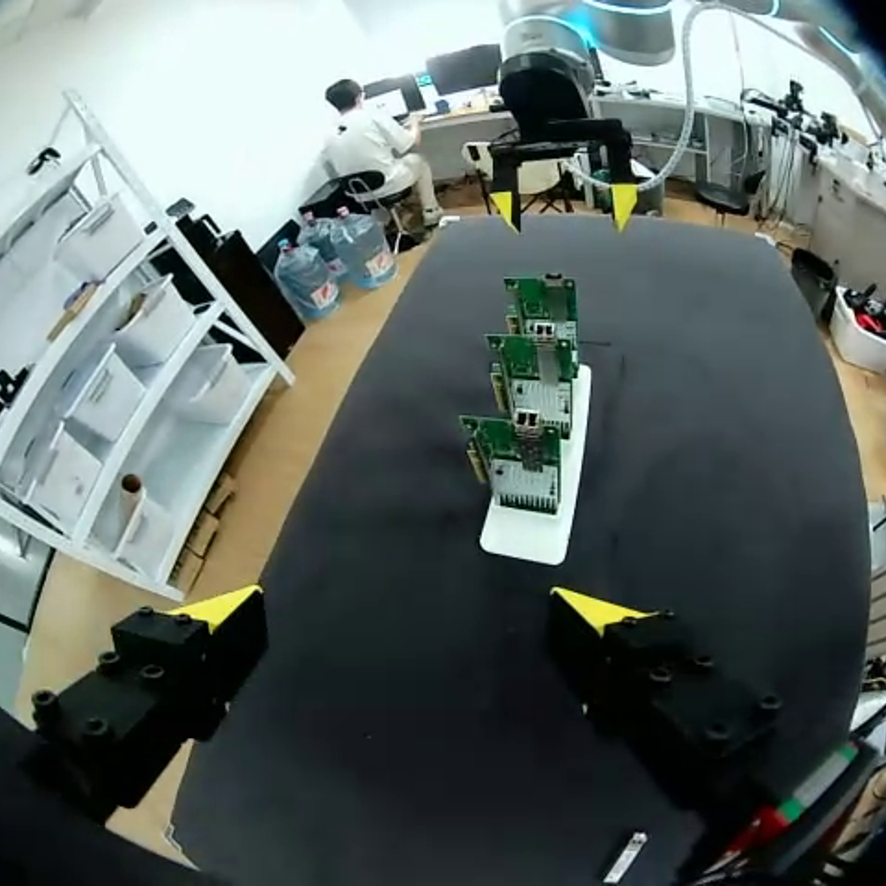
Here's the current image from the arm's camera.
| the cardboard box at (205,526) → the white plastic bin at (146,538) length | 27.5 cm |
